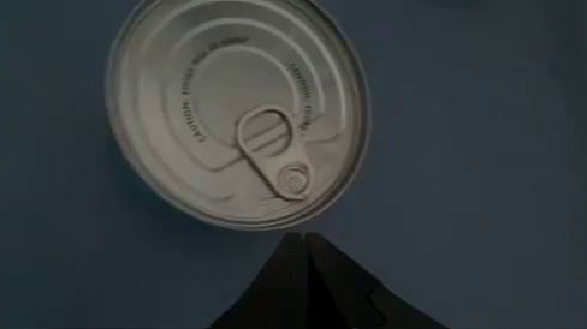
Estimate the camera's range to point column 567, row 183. 8.8in
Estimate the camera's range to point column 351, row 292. 2.7in
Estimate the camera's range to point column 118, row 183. 5.2in
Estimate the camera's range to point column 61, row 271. 4.7in
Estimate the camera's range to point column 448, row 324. 6.9in
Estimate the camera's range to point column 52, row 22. 5.3in
